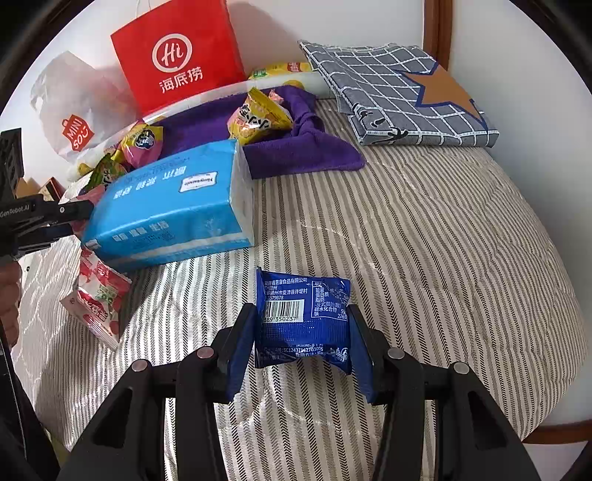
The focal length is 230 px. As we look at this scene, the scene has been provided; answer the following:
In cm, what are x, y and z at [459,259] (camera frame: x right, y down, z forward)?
(13.0, 0.6, 15.4)

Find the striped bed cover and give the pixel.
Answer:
(425, 236)

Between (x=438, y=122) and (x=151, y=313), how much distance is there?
15.84 inches

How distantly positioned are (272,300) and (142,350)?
12.4 cm

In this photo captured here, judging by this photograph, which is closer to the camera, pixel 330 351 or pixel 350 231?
pixel 330 351

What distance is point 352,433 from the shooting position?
0.333ft

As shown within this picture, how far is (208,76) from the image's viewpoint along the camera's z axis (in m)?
0.304

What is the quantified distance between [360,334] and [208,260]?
0.435ft

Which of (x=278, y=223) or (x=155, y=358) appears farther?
(x=278, y=223)

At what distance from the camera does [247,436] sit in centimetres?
10.4

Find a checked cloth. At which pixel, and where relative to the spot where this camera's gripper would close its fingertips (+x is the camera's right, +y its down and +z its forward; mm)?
(399, 92), offset (154, -285, 138)

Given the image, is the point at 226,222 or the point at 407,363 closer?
the point at 407,363

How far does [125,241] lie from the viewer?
138 millimetres

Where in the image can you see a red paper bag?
(177,55)

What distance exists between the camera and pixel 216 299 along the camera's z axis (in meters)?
0.154

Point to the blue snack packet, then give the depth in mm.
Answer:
(303, 320), 103 mm

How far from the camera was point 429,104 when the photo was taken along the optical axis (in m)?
0.257

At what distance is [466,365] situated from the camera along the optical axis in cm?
6.1

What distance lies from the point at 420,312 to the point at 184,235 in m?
0.172

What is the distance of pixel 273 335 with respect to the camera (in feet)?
0.335

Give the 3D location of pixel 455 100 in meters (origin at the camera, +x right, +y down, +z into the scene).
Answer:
(0.256, -0.249, 0.247)
